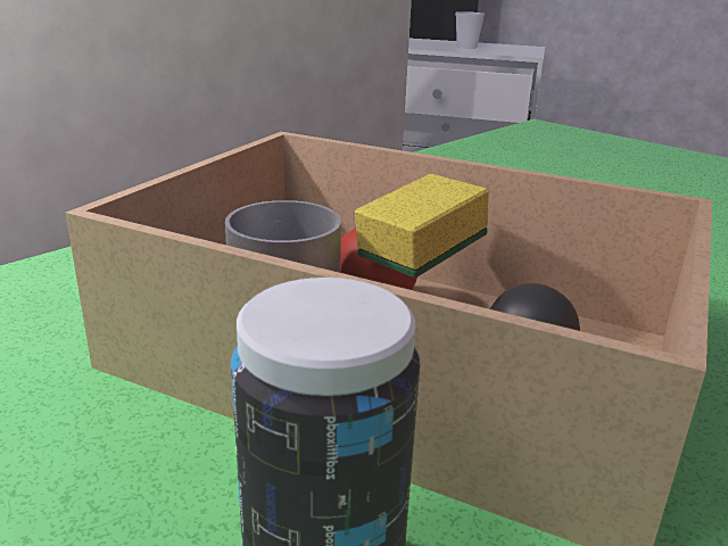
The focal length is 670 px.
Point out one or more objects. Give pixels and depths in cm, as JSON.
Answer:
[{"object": "sponge", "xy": [422, 224], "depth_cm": 46.7}, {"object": "jar", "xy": [324, 414], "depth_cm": 23.9}]

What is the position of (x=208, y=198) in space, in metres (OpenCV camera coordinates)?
(-0.128, -0.062, 0.553)

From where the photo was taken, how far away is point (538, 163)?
1013mm

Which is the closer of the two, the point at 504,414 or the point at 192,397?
the point at 504,414

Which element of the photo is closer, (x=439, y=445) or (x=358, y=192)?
(x=439, y=445)

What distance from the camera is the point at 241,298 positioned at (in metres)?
0.394

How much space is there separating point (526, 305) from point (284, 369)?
0.263 m

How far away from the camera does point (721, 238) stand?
75.8cm

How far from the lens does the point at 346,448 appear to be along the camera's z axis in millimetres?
246

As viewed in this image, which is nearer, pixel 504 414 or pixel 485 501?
pixel 504 414

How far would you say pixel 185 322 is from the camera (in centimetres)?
42.3

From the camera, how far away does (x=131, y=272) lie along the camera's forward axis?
42.8 cm

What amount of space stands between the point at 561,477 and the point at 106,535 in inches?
9.36

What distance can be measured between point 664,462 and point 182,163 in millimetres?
971

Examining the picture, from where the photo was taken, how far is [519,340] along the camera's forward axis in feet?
1.061

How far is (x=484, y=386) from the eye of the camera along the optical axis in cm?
34.2

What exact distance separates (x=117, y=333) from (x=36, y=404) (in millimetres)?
68

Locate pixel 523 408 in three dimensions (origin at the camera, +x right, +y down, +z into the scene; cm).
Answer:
(8.1, 6.8, 33.7)
